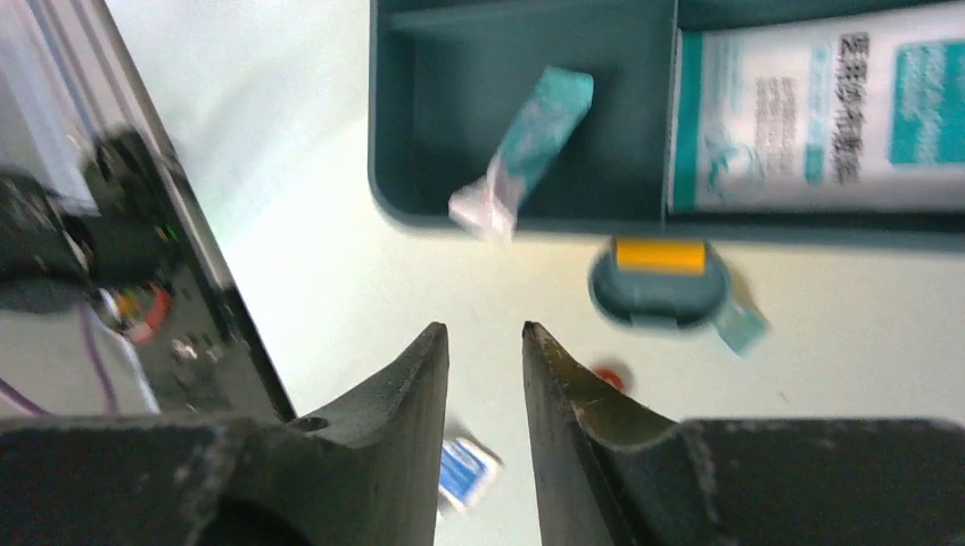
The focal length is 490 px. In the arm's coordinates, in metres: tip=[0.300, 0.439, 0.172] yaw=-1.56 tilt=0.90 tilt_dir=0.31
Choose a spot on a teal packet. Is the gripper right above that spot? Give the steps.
Teal packet: at (484, 204)
Going straight down, the gripper lands at: (576, 293)
Error right in the image ≈ -0.008 m
Error up in the image ≈ 0.040 m
Image right, in the arm's axes = (cos(yaw), sin(yaw)) = (cos(-1.56), sin(-1.56)) = (0.011, -1.000)
Image up, in the arm's axes = (-sin(yaw), cos(yaw)) = (1.000, 0.011)
Move = error right × image right + error up × image up = -0.008 × (0.011, -1.000) + 0.040 × (1.000, 0.011) = (0.040, 0.008) m
Target = tip + move = (0.300, 0.439) + (0.040, 0.008) = (0.340, 0.447) m
Distance to move = √(0.040² + 0.008²) = 0.041 m
Lined up (within 0.02 m)? 0.041 ≥ 0.02, so no
